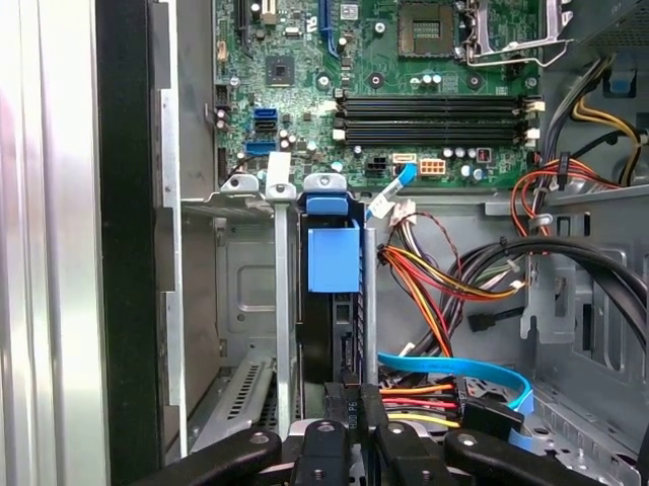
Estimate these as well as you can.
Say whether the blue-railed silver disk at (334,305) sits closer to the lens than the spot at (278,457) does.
no

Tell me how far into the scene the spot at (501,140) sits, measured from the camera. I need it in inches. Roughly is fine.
12

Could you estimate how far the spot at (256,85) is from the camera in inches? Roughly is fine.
12

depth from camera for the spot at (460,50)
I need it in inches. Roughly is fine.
12

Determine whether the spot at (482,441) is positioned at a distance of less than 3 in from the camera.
no

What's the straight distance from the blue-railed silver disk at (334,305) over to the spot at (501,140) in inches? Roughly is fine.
8

